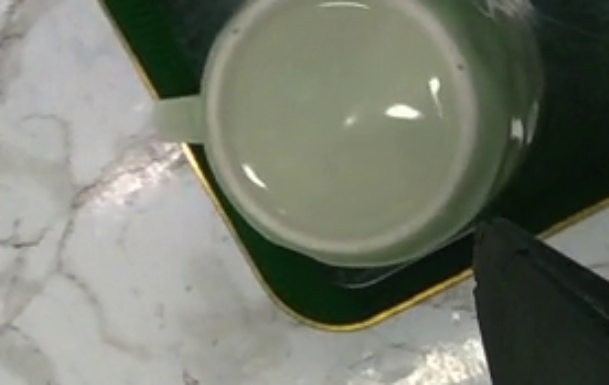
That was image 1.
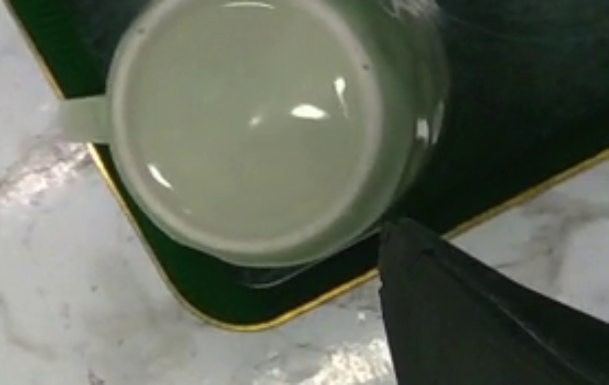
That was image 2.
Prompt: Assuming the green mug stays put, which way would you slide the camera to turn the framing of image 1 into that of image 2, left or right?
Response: right

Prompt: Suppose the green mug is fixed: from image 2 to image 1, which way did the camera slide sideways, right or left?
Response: left

